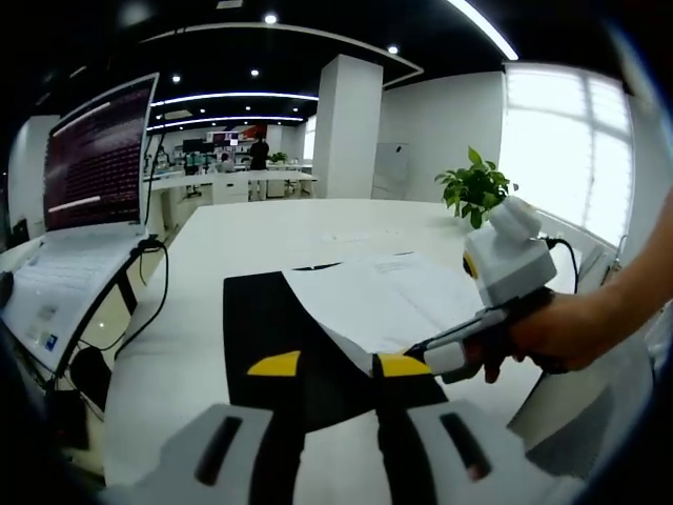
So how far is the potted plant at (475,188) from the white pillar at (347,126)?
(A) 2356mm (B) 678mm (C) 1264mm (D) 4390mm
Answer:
A
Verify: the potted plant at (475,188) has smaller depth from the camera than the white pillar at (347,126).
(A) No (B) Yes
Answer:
B
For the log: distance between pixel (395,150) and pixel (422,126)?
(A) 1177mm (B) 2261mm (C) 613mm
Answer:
C
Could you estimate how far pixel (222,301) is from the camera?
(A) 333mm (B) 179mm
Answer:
A
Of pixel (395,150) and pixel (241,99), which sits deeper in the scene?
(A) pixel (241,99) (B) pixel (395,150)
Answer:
A
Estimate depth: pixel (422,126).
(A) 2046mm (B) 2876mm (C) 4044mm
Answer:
B
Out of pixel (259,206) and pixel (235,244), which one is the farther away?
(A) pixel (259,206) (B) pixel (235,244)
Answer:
A
